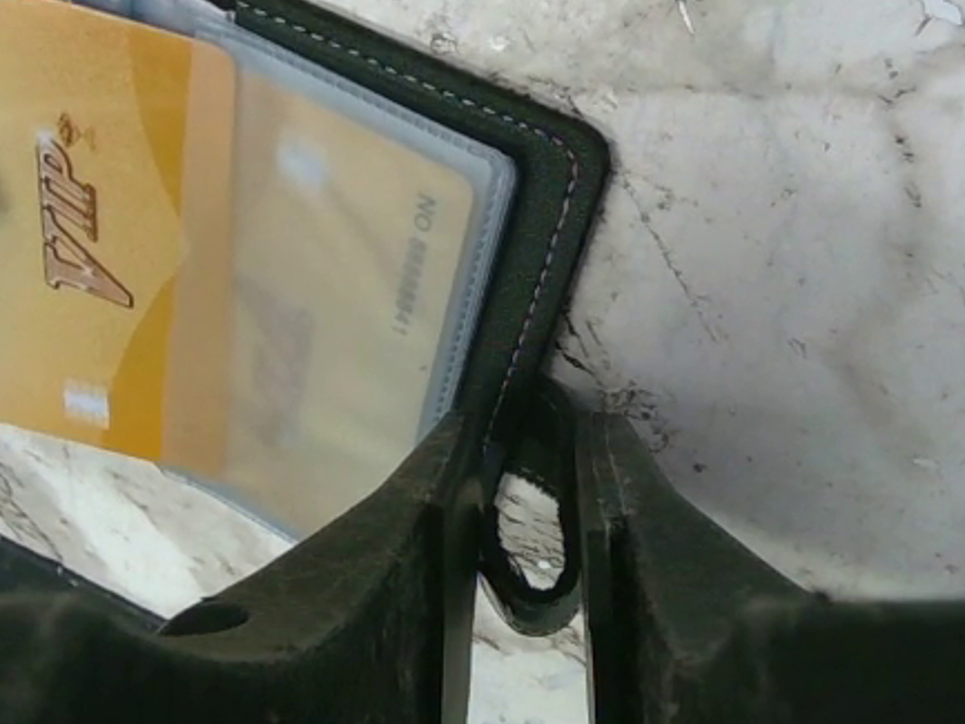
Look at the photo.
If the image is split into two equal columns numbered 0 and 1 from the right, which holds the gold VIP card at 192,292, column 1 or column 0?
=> column 1
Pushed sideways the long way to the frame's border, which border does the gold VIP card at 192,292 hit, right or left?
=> right
